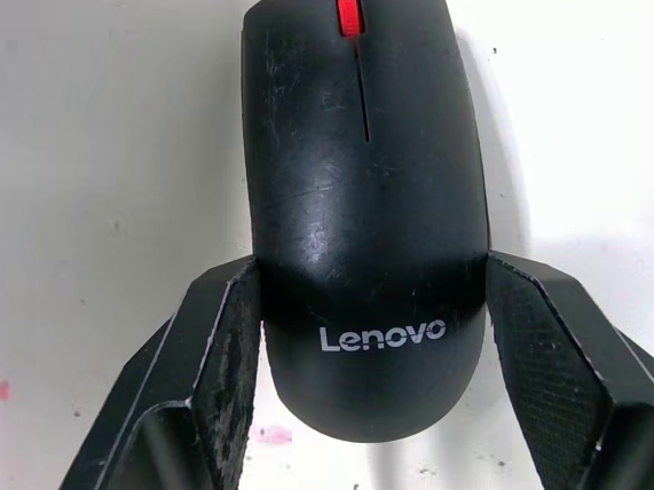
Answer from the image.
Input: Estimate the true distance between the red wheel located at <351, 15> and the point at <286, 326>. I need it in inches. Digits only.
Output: 2.8
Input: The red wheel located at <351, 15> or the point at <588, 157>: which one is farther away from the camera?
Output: point at <588, 157>
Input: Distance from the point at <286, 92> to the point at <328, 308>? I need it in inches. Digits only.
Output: 1.9
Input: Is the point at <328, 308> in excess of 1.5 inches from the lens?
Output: Yes.
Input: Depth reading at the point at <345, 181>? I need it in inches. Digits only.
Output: 3.7
